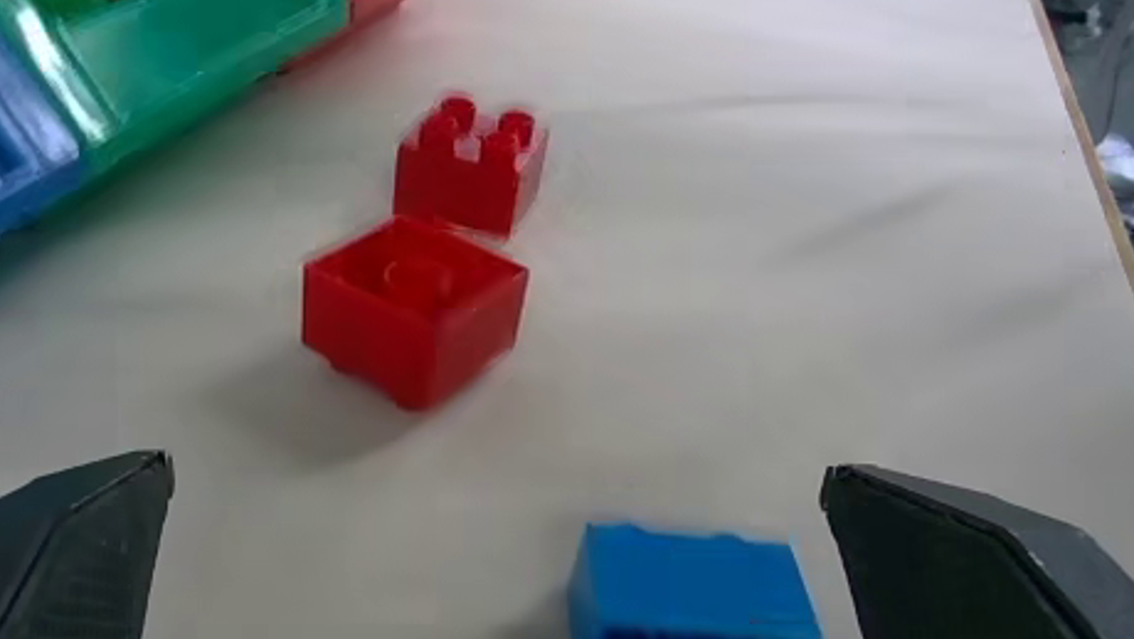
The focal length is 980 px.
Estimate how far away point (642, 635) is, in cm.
13.7
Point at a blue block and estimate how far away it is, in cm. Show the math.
Location: (676, 613)
Endpoints: (571, 602), (816, 625)
Size in pixels = √((816 − 571)² + (625 − 602)²) = 246 px
True size ≈ 3.5 cm
Depth = focal length × true size ÷ size in pixels = 980 × 3.5 ÷ 246 = 13.9 cm
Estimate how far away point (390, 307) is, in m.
0.181
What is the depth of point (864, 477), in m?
0.095
